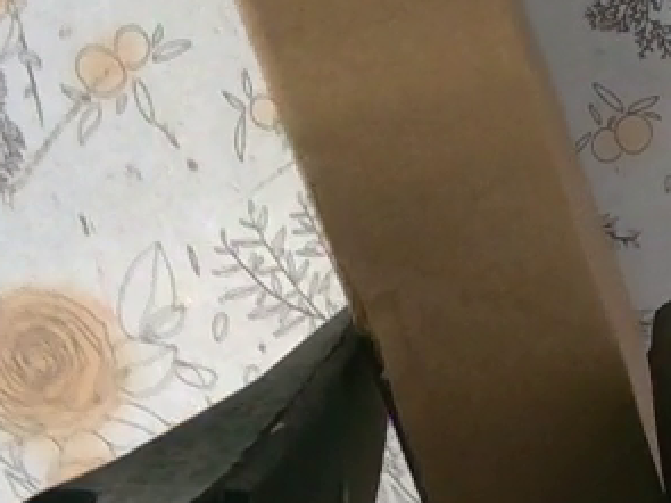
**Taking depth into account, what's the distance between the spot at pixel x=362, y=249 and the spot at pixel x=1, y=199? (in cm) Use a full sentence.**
From the spot at pixel x=362, y=249 to the spot at pixel x=1, y=199 it is 17.1 centimetres.

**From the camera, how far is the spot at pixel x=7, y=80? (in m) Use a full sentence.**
From the lens, the spot at pixel x=7, y=80 is about 0.262 metres away.

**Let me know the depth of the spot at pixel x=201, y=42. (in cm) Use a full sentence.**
The camera sees the spot at pixel x=201, y=42 at a depth of 25.4 centimetres.

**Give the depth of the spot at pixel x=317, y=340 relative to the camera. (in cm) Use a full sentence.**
The distance from the camera to the spot at pixel x=317, y=340 is 12.6 centimetres.

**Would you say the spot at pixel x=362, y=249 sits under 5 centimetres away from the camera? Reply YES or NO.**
NO

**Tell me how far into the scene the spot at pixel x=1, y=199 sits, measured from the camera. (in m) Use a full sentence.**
The distance between the lens and the spot at pixel x=1, y=199 is 0.268 metres.

